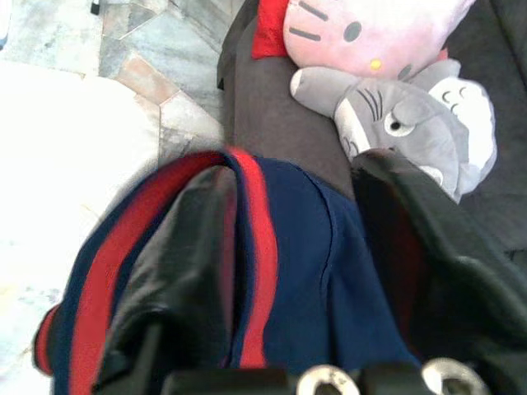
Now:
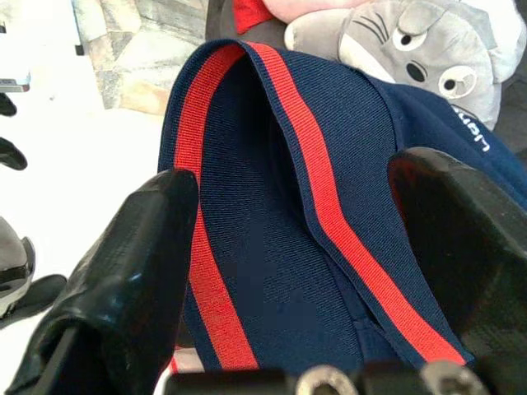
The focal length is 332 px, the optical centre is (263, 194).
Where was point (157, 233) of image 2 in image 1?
on the gripper
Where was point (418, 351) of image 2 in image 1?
out of view
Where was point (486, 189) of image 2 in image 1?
on the gripper
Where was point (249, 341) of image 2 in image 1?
out of view
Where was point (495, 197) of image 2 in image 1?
on the gripper
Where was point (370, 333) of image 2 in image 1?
out of view
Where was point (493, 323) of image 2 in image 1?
on the gripper
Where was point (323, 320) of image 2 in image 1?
out of view
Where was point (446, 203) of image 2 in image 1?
on the gripper
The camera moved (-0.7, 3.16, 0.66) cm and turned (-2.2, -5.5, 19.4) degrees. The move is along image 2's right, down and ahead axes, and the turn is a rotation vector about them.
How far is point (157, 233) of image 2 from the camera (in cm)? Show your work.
Match in image 1: it moves with the camera, so can't triangulate
Estimated depth ~ 6.5 cm
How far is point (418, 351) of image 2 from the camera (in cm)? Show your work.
Match in image 1: out of view, so can't triangulate
Estimated depth ~ 11.4 cm
